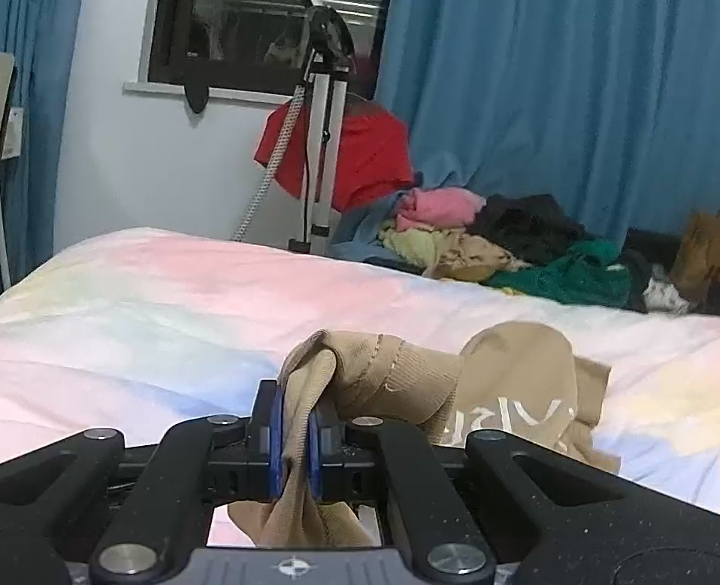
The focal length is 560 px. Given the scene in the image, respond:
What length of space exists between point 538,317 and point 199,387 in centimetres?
50.0

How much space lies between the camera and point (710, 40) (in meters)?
1.607

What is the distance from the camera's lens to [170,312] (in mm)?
545

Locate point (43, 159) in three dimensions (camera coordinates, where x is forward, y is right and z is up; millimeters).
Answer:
(1647, -1078, 451)

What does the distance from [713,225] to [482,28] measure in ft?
3.302

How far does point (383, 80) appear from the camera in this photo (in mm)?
1603

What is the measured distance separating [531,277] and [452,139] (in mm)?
555

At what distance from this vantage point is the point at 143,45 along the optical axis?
163.0cm

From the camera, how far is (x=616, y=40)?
5.253 ft

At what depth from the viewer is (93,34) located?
1.595 m

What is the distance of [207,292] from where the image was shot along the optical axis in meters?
0.611

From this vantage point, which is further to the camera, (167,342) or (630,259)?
(630,259)

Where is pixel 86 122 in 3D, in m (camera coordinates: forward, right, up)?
(1.690, -0.936, 0.584)

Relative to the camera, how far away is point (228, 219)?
1.804 metres

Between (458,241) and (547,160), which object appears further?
(547,160)

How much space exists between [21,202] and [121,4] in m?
0.776

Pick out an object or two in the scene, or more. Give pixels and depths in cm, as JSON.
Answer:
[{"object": "bed", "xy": [65, 322], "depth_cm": 47.4}]

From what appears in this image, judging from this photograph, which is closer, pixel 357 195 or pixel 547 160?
pixel 357 195
